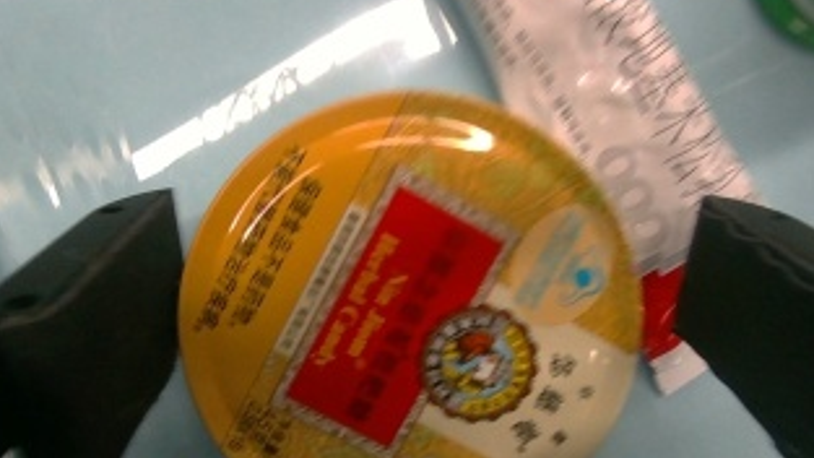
**Question:** What size is the red label near column 430, row 253 along its longest edge? (in centimetres) A rough figure will do.
**Answer:** I'd say 3 cm.

